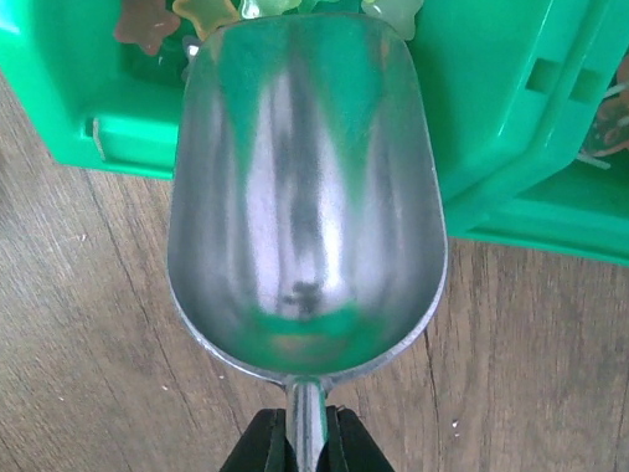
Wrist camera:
depth at the spot at (19,461): 23.2cm
3D dist the spot at (180,55) to the spot at (82,88): 4.6cm
the spot at (434,350) / the spot at (19,461) distance: 21.8cm
distance from camera to the spot at (383,404): 25.2cm
larger camera distance the spot at (180,55) or the spot at (397,364): the spot at (397,364)
sensor-to-spot at (82,88) distance: 12.4cm
distance camera to the spot at (434,350): 24.3cm
